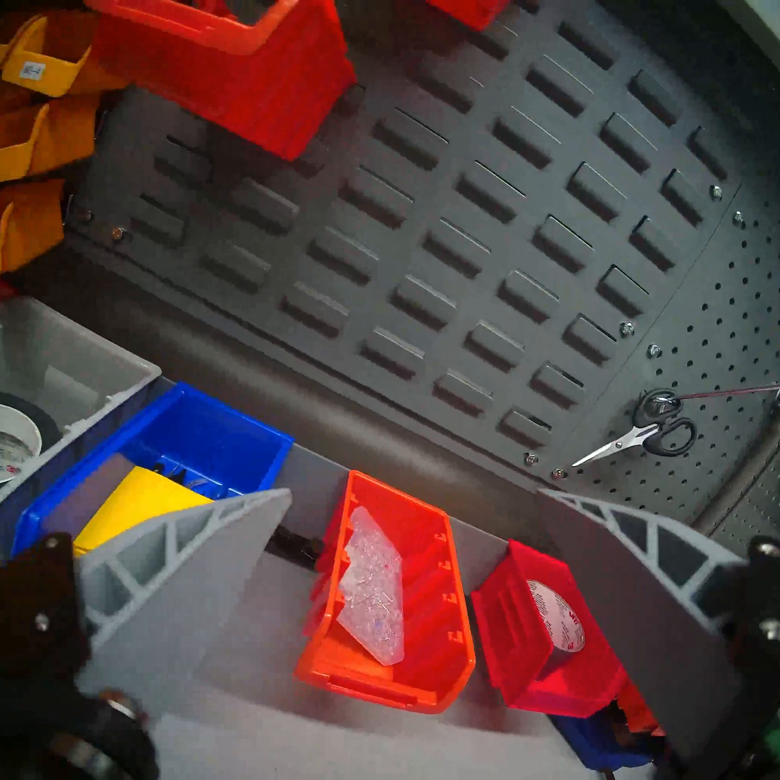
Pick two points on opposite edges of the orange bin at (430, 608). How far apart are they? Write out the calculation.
Actual span ≈ 15.8 cm
Edges: (373, 702), (423, 502)
Span in the image = √((423 - 373)² + (702 - 502)²) = 206 px
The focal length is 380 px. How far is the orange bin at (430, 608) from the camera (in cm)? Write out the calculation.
Depth = focal length · actual span / span in the image = 380 · 15.8 / 206 = 29.1 cm
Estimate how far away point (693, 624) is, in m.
0.053
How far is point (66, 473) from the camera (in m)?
0.180
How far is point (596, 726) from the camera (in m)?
0.372
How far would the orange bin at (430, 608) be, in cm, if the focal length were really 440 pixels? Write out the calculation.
Depth = focal length · actual span / span in the image = 440 · 15.8 / 206 = 33.7 cm
